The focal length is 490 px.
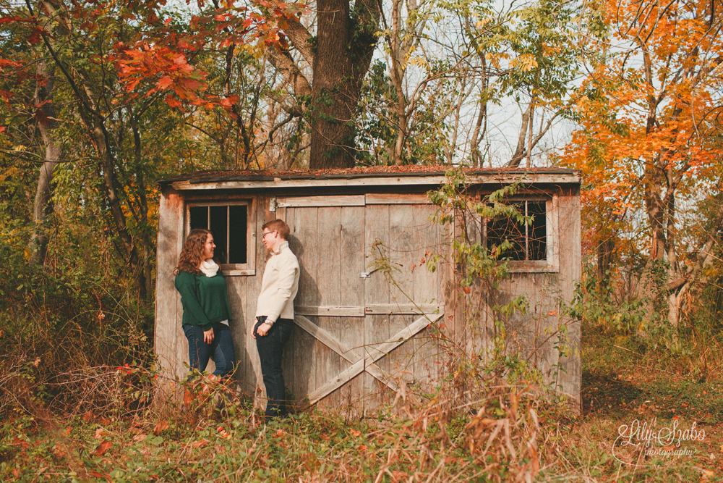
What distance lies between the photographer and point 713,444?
476cm

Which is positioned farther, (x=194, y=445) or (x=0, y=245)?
(x=0, y=245)

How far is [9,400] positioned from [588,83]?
1073 centimetres

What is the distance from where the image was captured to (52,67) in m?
7.70

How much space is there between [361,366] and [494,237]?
2118 mm

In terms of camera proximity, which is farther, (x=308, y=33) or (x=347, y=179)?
(x=308, y=33)

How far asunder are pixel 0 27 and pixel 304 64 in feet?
37.9

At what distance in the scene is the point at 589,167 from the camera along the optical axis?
945 cm

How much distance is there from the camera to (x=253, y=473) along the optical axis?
371 cm

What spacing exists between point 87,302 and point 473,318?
4.76 meters

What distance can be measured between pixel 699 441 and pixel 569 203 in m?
2.65

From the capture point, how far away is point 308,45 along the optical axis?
9.41 m

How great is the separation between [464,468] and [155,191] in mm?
8529

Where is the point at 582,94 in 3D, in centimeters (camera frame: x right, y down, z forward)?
(457, -303, 1011)

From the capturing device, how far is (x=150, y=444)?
428cm

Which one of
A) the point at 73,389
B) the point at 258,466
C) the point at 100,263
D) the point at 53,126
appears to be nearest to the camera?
the point at 258,466

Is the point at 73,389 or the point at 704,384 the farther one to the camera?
the point at 704,384

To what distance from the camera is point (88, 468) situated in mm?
3848

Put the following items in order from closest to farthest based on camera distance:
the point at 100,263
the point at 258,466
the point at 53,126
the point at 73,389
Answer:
the point at 258,466 → the point at 73,389 → the point at 100,263 → the point at 53,126

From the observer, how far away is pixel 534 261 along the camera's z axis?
211 inches

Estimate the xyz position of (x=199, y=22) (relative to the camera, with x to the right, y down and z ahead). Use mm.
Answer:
(-2125, -2871, 6430)

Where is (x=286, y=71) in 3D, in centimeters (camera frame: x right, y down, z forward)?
(-159, -360, 1037)

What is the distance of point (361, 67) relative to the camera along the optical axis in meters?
9.23
